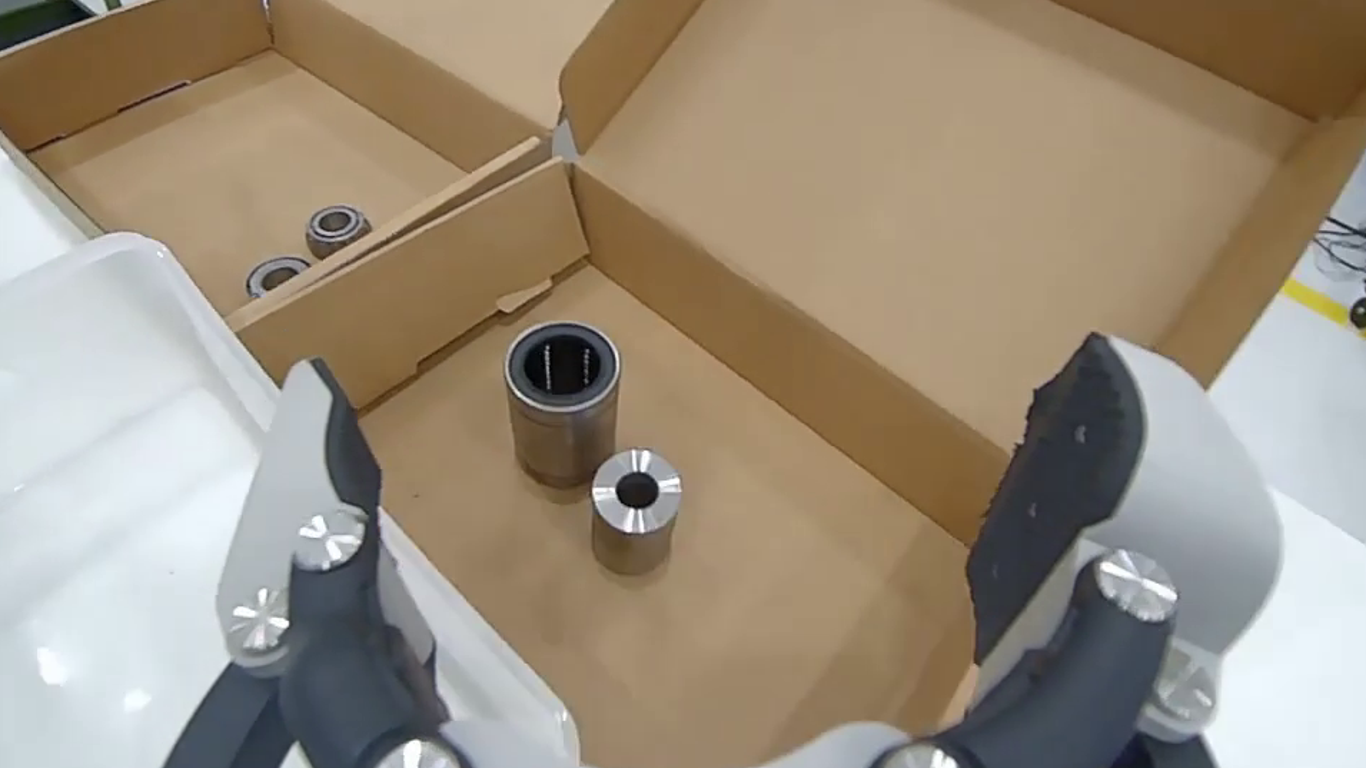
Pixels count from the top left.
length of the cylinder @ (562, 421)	8.1 cm
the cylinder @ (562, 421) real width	4.5 cm
